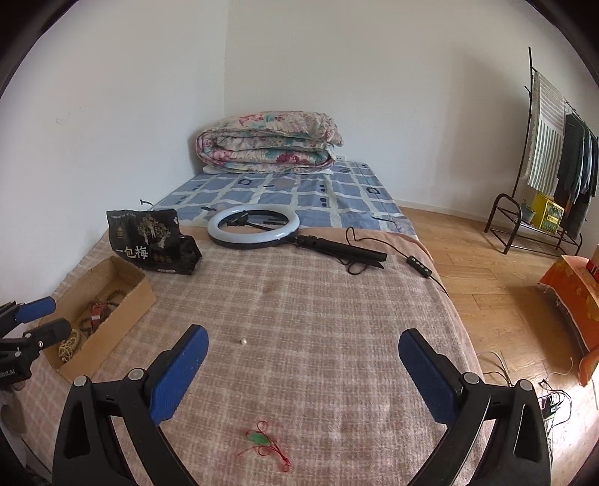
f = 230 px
How far does the small pale bead seen at (243, 340) lie from the point of view of this shot? Answer in centimeters. Round it.
Answer:
33 cm.
How far does point (246, 242) lie from the point of view of this shot? Answer in centimeters. Round it.
Answer:
52 cm.
How far does the folded floral quilt seen at (268, 144) lie from the point of view of this shot? Answer in centimeters. Round it.
Answer:
105 cm.
How far does point (209, 305) lie from the point of view of this shot? Answer in centimeters. Round it.
Answer:
39 cm.
How far does point (119, 275) lie from the point of view of this shot? Answer in centimeters. Round it.
Answer:
41 cm.
How far does point (287, 187) lie from the point of view of this shot? Answer in centimeters. Round it.
Answer:
96 cm.
How far do you reckon point (246, 242) is from point (484, 272)? Answer in centimeters. Round it.
Answer:
130 cm.
